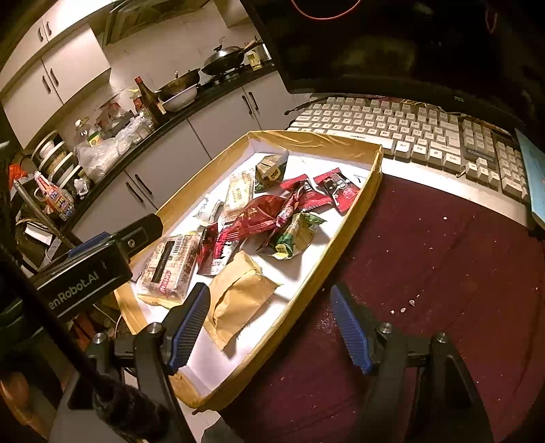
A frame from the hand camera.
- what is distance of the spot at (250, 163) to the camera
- about 333 mm
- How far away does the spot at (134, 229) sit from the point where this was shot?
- about 112 mm
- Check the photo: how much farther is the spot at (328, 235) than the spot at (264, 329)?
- about 38 mm
